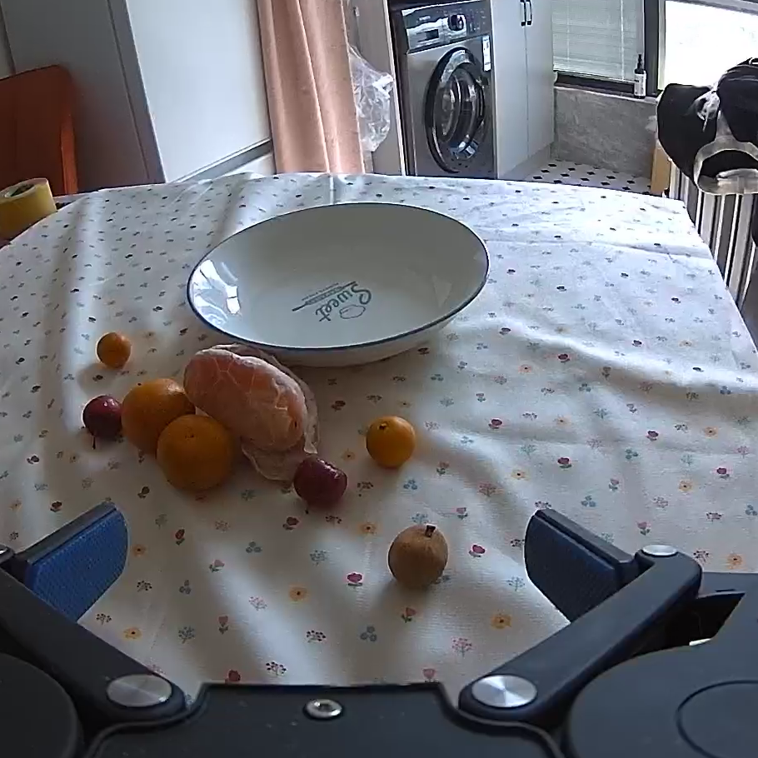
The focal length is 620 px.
Is the brown fruit more than 60 millimetres in width?
a. Yes
b. No
b

Which is more close to camera, the brown fruit or the tablecloth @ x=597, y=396?
a. the brown fruit
b. the tablecloth
a

